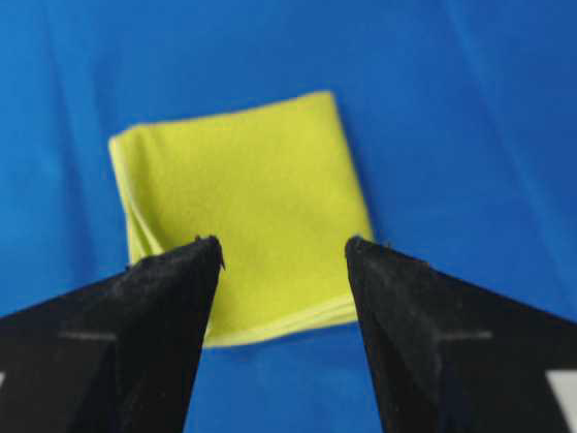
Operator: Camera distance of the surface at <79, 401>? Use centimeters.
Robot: 7.6 cm
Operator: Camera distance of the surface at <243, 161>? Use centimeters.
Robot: 41.0 cm
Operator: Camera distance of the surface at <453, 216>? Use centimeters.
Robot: 40.9 cm
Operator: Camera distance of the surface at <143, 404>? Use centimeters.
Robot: 11.7 cm
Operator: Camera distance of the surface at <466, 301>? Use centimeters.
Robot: 10.1 cm
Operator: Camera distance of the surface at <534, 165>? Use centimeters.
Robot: 42.3 cm
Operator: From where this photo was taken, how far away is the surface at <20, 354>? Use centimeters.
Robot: 8.1 cm
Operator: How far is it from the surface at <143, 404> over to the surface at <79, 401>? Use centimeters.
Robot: 4.2 cm
